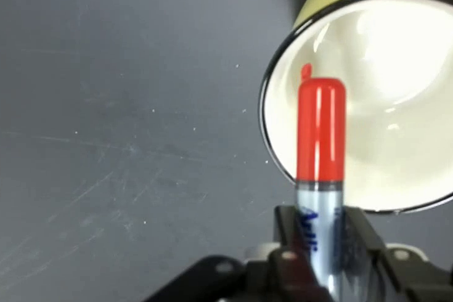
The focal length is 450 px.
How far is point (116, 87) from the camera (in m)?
0.296
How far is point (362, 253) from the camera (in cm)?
14.3
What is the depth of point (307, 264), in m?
0.124
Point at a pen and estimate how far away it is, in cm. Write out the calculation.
Location: (318, 208)
Edge pixels: (296, 183), (342, 184)
Apparent size = √((342 - 296)² + (184 - 183)²) = 46 px
Real size ≈ 1.7 cm
Depth = focal length × real size / apparent size = 450 × 1.7 / 46 = 16.6 cm
